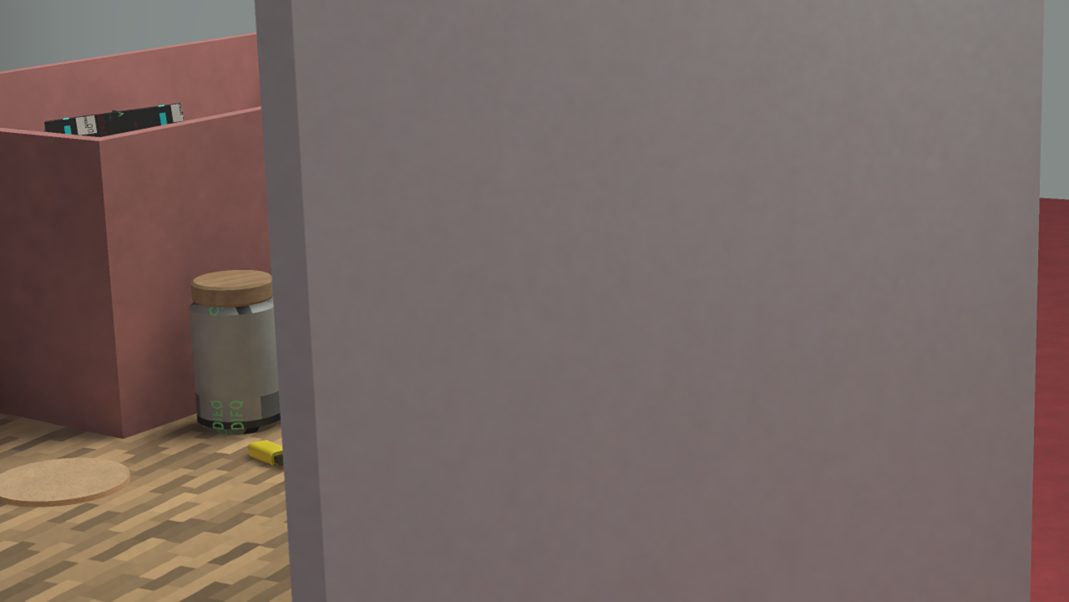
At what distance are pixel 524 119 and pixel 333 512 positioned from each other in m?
0.25

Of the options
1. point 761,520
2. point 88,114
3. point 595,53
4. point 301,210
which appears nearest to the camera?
point 301,210

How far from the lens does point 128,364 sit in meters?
1.54

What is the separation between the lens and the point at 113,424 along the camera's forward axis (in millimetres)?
1547

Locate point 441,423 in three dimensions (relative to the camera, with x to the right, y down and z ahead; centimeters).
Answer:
(-4.8, 6.3, 108.2)

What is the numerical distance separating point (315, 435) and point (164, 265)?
0.61m

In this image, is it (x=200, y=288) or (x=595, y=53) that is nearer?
(x=595, y=53)

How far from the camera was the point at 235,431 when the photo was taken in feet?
5.06

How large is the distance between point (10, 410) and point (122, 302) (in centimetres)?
15.8

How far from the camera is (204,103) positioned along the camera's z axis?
2113 mm

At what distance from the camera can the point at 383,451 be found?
1.03 metres

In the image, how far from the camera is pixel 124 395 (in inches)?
60.62

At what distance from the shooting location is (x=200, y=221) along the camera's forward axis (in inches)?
62.31

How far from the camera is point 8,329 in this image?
1596mm

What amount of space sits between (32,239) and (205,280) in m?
0.14

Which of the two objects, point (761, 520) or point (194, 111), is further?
point (194, 111)

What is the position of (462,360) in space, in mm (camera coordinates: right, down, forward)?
(-38, 31, 1095)
